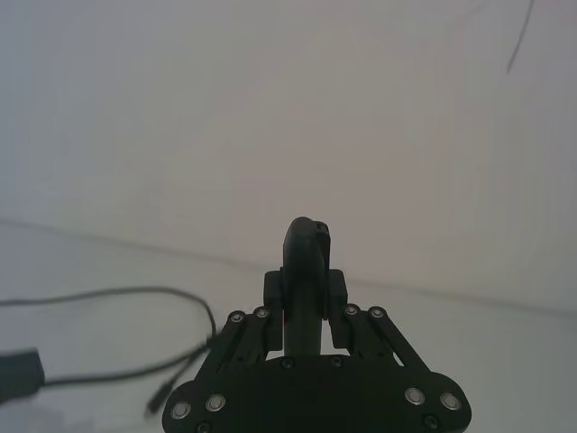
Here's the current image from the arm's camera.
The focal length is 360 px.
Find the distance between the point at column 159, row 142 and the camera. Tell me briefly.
The depth is 54.9 centimeters.
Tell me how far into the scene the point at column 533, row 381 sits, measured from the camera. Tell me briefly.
34.9 centimeters, roughly.
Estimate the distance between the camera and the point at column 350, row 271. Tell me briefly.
It's roughly 54.7 centimeters from the lens.
